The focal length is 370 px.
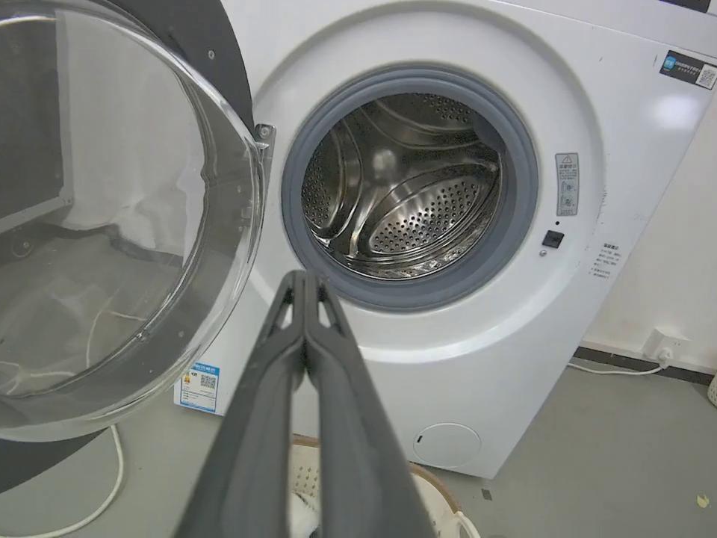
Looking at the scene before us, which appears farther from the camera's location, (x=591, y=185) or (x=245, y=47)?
(x=591, y=185)

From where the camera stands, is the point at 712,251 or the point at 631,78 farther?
the point at 712,251

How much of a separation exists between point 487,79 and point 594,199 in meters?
0.202

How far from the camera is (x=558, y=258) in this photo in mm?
524

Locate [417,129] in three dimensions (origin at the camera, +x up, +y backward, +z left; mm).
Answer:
(300, -800, -124)

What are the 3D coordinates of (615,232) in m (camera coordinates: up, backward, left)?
(0.047, -0.489, -0.321)

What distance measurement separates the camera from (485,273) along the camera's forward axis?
0.539 metres

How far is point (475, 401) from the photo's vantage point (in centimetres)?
61.0

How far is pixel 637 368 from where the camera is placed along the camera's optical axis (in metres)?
1.222

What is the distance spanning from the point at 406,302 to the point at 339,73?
0.326 m

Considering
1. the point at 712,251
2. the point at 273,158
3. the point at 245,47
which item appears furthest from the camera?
the point at 712,251

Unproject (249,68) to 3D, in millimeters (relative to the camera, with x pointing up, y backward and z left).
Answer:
(240, -417, 130)

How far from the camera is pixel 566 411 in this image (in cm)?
97.4

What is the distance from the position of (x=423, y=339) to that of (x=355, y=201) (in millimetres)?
409

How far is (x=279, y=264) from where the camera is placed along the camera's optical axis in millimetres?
535

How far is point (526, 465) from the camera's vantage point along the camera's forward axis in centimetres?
78.7

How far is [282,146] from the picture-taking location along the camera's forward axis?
0.468m

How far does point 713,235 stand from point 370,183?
955 millimetres

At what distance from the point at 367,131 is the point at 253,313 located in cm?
48.6

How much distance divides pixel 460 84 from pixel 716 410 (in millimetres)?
1314

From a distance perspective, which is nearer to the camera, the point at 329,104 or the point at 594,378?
the point at 329,104

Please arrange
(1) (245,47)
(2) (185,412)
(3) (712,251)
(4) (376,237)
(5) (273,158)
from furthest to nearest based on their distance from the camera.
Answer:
(3) (712,251), (4) (376,237), (2) (185,412), (5) (273,158), (1) (245,47)

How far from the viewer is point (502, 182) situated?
494 millimetres
